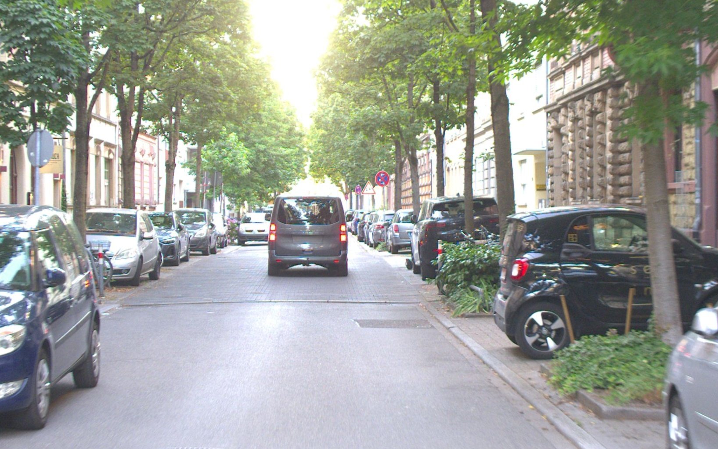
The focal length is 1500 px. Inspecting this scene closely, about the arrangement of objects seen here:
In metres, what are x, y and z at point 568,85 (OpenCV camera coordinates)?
(5.76, -3.79, 41.44)

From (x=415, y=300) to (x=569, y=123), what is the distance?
15.7 metres

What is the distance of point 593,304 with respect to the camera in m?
15.4

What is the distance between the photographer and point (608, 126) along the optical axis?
35.4 metres

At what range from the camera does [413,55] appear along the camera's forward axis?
3600 cm

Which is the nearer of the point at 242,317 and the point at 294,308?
the point at 242,317

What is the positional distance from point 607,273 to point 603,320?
474 mm

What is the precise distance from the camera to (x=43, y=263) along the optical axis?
11.4 meters

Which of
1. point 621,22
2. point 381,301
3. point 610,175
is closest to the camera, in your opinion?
point 621,22

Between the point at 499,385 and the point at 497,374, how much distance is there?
941 millimetres

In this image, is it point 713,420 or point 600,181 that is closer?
point 713,420

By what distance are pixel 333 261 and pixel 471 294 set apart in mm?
10238

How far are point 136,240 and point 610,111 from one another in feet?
38.1

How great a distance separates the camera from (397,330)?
2002 cm

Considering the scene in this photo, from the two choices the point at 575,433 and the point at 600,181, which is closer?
the point at 575,433

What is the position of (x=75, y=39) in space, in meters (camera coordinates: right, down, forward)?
(-4.55, -2.96, 24.13)

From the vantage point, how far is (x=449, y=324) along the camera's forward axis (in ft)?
70.2

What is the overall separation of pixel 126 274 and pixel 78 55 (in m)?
6.67

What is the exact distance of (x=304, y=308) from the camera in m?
24.3

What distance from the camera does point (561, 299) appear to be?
614 inches

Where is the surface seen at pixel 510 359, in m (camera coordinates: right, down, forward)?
(1.60, 1.42, 15.91)

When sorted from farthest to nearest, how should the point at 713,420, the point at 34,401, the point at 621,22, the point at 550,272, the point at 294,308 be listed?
1. the point at 294,308
2. the point at 550,272
3. the point at 621,22
4. the point at 34,401
5. the point at 713,420

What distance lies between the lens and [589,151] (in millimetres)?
37855
